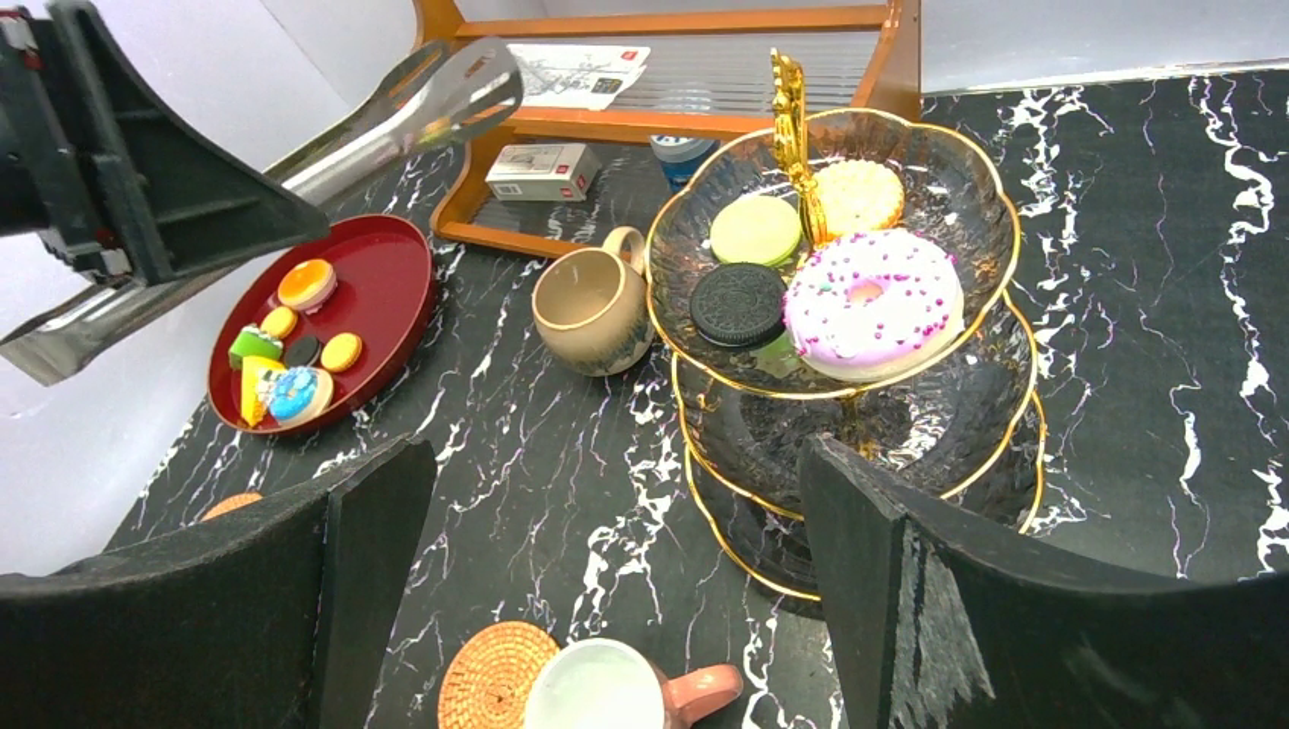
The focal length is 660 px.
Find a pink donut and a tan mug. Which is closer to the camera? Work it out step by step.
Pink donut: at (874, 292), depth ≈ 25.1 cm
Tan mug: at (589, 295), depth ≈ 58.0 cm
Compare the depths: 25.1 < 58.0
Answer: pink donut
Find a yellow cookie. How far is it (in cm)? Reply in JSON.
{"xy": [342, 350], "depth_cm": 71.7}
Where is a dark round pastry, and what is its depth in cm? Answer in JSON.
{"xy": [736, 302], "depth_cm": 29.8}
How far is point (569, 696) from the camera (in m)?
0.366
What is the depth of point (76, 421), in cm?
71.4
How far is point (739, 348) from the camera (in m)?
0.288
